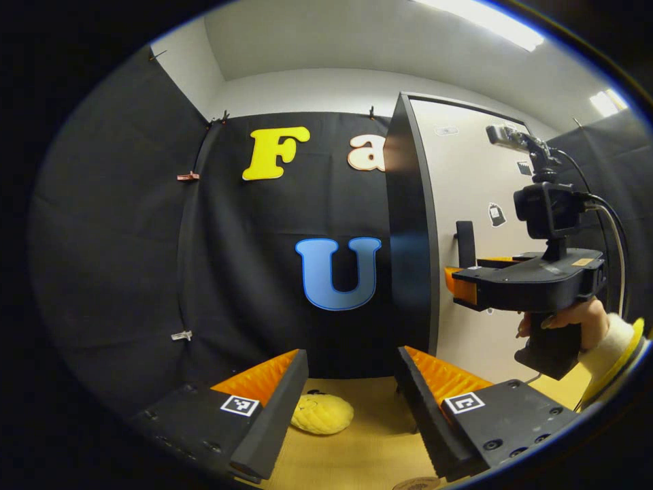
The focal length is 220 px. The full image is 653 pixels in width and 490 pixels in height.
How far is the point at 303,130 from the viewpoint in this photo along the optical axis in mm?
880

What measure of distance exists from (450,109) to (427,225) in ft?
1.110

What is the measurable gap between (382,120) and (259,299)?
1116 millimetres

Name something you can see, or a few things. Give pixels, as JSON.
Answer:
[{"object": "small round brown coaster", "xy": [416, 484]}, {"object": "yellow woven tabletop", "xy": [364, 449]}, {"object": "yellow knobbly soft toy", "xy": [322, 414]}]

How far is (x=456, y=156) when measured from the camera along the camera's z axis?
329 mm

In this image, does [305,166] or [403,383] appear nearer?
[403,383]

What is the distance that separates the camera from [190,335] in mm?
678

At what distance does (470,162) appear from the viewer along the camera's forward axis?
323 millimetres

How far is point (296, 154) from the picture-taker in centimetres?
86.1

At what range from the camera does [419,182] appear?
352mm

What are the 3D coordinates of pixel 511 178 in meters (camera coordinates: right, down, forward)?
(0.368, -0.158, 0.303)

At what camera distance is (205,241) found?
0.767m

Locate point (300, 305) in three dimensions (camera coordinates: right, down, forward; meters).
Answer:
(-0.105, 0.266, 0.807)

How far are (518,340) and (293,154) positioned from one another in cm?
103.6

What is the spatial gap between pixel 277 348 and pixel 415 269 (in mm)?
686

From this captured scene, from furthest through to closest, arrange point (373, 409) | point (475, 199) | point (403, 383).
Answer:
point (373, 409)
point (475, 199)
point (403, 383)

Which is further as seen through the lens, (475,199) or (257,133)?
(257,133)

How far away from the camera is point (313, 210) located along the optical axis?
84.3 cm
